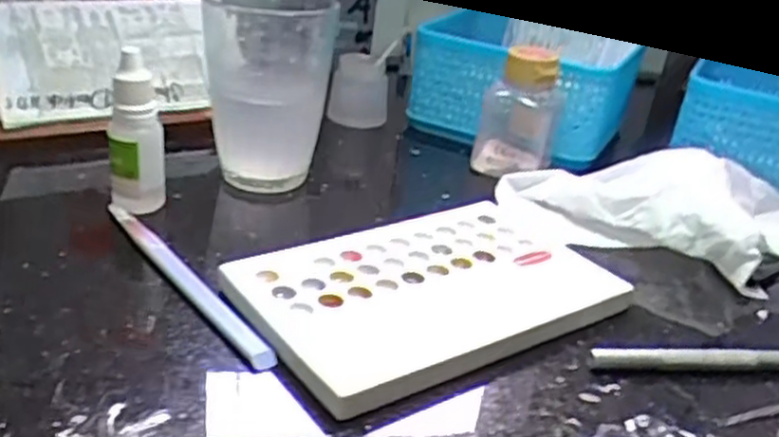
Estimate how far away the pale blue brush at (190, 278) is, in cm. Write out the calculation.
Opposite edges: (109, 204), (273, 368)
Actual size across the view: about 9.8 cm
Size in pixels = sqrt((273 - 109)^2 + (368 - 204)^2) = 232 px
Focal length: about 760 px
Distance = focal length * actual size / size in pixels = 760 * 9.8 / 232 = 32.1 cm
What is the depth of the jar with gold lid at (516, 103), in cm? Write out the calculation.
Opposite edges: (532, 45), (500, 177)
Actual size across the view: about 7.9 cm
Size in pixels = sqrt((532 - 500)^2 + (177 - 45)^2) = 136 px
Distance = focal length * actual size / size in pixels = 760 * 7.9 / 136 = 44.1 cm
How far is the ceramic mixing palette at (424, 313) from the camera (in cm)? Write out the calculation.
Opposite edges: (276, 356), (617, 276)
Actual size across the view: about 14.8 cm
Size in pixels = sqrt((617 - 276)^2 + (356 - 276)^2) = 350 px
Distance = focal length * actual size / size in pixels = 760 * 14.8 / 350 = 32.1 cm
